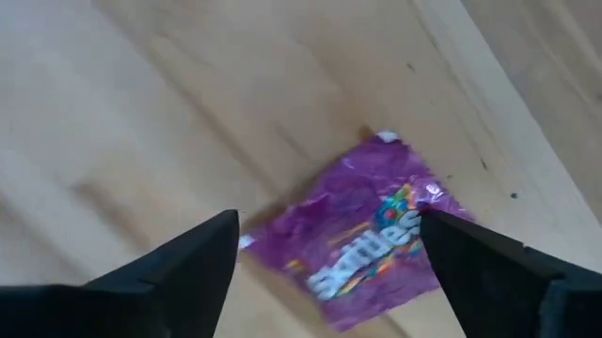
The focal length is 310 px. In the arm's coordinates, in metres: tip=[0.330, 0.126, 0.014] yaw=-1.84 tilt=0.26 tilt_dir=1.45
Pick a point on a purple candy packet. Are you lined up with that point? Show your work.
Purple candy packet: pixel (341, 243)
Where the gripper would land: (345, 197)
Gap right in the picture ≈ 0.000 m
Gap up in the picture ≈ -0.022 m
Picture right, in the arm's axes = (cos(yaw), sin(yaw)) = (cos(-1.84), sin(-1.84)) = (-0.266, -0.964)
Picture up, in the arm's axes = (-sin(yaw), cos(yaw)) = (0.964, -0.266)
Move = gap right × picture right + gap up × picture up = 0.000 × (-0.266, -0.964) + (-0.022) × (0.964, -0.266) = (-0.021, 0.006) m
New position = tip + move = (0.330, 0.126) + (-0.021, 0.006) = (0.309, 0.132) m
Distance to move = √((-0.021)² + 0.006²) = 0.022 m
Lined up (within 0.02 m)? 0.022 ≥ 0.02, so no
